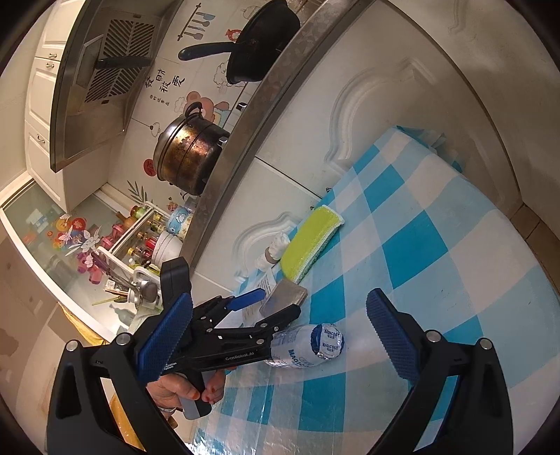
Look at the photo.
Using depth, how far is the spot at pixel [243, 309] from the spot at pixel [234, 63]? Use inches. No need to be exact. Don't use digits. Answer: twenty-two inches
what is distance between the spot at pixel [242, 410] and the spot at pixel [355, 356]
Use inches. No need to be exact. Don't use digits. Answer: eight inches
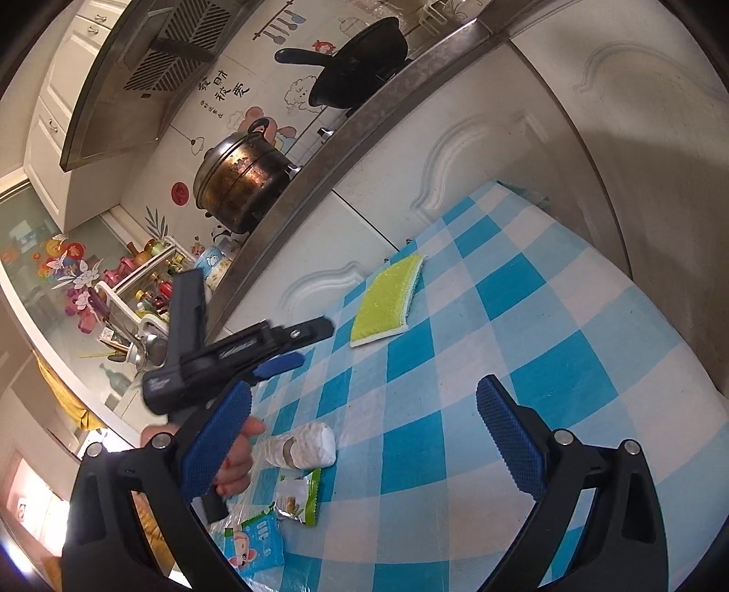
Using depth, how far is the spot at pixel [456, 394] from the spot at pixel [211, 447]? Use inches. No need to be exact. Don't use digits. Answer: seven inches
what is distance between the spot at pixel [375, 357] and the spot at pixel [278, 507]
Use inches. No need to be exact. Don't use digits. Answer: eight inches
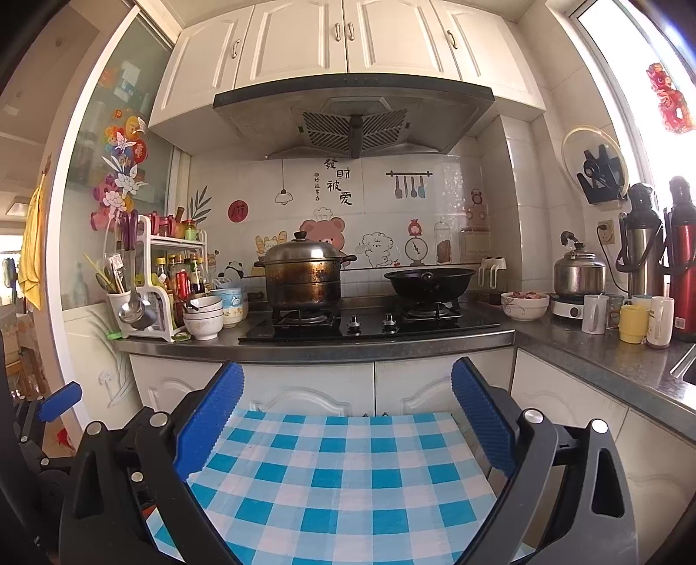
Using depth, how far is the spot at pixel [501, 322] from the spot at pixel [537, 268]? Use inches. No need to be exact. Don't use digits. Answer: sixteen inches
what is distance between the spot at pixel [442, 240] and the spot at pixel [397, 196]
Use inches. No need to be exact. Don't use digits. Answer: eleven inches
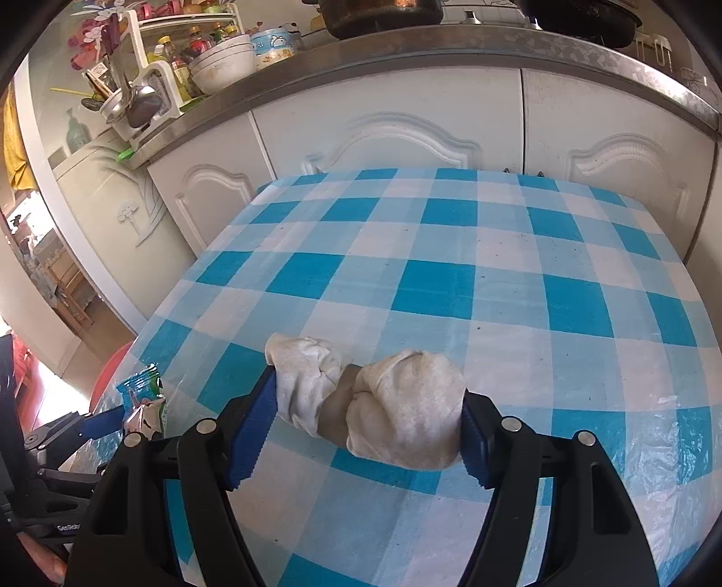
Using depth, how far is the spot at pixel [541, 407] from the spot at pixel [509, 250]? Use inches. No need to be exact. Don't use digits. Answer: five inches
what is distance between the spot at pixel [327, 450] and the spot at pixel [210, 136]
Use inches. No need to be exact. Don't use digits. Answer: twenty-two inches
